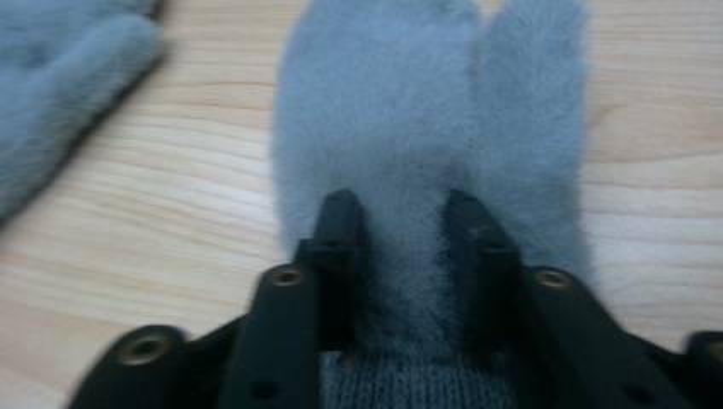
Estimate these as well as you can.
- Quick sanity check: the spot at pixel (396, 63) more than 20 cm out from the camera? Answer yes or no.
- No
